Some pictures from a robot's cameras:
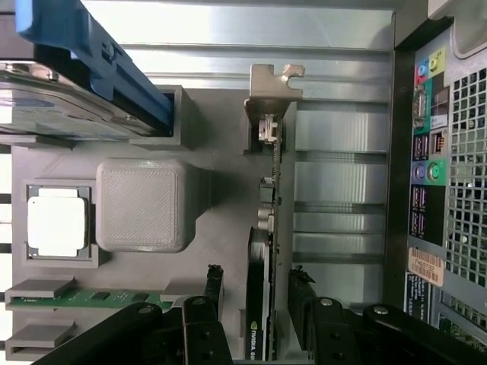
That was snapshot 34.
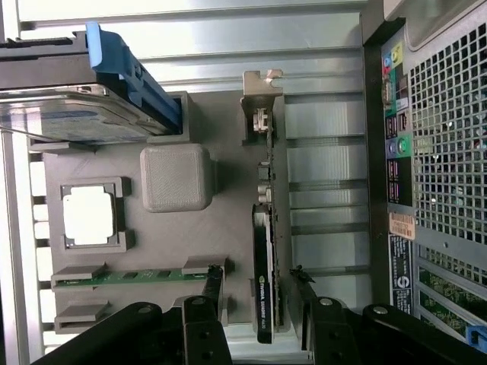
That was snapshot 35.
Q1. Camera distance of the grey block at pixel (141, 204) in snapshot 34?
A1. 8.8 centimetres

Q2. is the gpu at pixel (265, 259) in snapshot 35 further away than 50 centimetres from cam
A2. no

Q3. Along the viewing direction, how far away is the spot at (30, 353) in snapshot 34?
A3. 21.1 centimetres

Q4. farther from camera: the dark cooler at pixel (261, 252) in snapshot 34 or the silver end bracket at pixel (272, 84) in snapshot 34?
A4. the dark cooler

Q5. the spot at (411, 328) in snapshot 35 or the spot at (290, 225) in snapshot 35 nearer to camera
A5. the spot at (411, 328) in snapshot 35

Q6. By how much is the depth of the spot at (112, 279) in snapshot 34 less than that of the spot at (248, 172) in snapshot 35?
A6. 3.6 centimetres

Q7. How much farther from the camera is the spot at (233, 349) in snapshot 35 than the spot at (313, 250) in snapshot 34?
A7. 4.3 centimetres

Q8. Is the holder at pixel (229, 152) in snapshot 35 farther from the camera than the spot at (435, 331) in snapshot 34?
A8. yes

